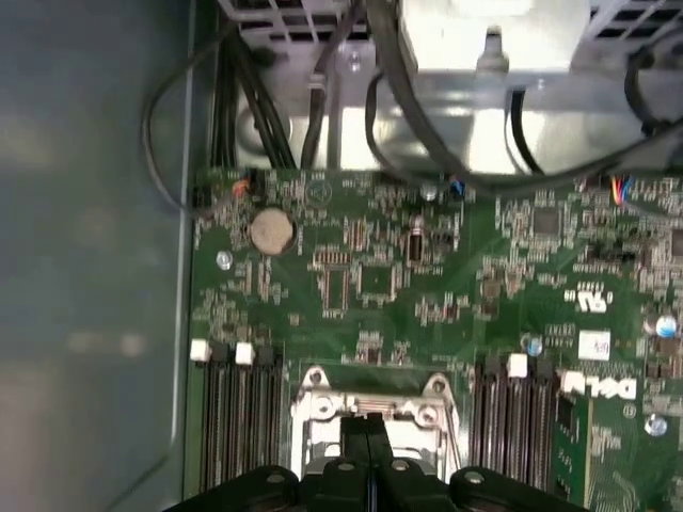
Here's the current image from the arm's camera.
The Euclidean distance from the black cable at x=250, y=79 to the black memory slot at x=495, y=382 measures 0.182 metres.
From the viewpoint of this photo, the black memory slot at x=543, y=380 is 0.172 metres away.
